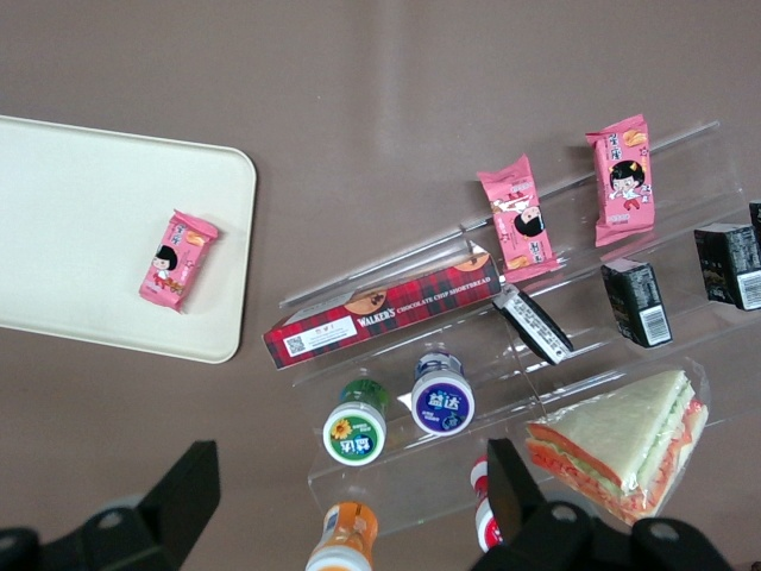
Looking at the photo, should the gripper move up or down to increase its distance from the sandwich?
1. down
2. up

2

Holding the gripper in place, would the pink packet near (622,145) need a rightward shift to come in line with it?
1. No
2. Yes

1

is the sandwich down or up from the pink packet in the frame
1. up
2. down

2

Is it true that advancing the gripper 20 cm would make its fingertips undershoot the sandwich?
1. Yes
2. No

2

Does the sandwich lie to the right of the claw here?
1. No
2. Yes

2

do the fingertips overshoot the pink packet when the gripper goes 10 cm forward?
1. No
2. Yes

1

